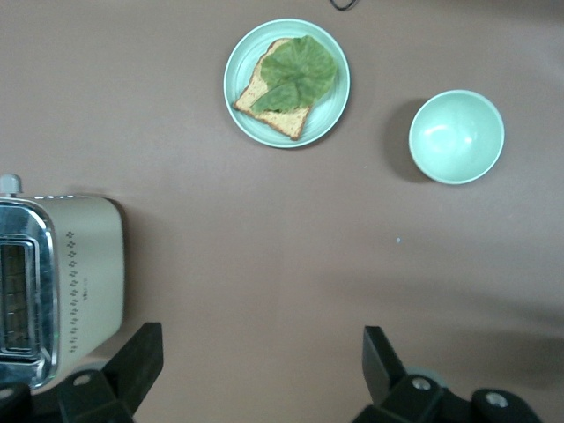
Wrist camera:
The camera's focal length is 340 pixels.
the spot at (111, 215) depth estimate (cm) = 55.7
distance from camera to the spot at (331, 288) (cm) = 57.9
depth to the spot at (233, 125) (cm) = 56.9
distance from the spot at (111, 215) to the spot at (146, 28) (cm) = 31.7
3D distance between the spot at (439, 362) and the spot at (331, 288) (cm) = 22.2
the spot at (146, 28) depth (from camera) (cm) = 56.7
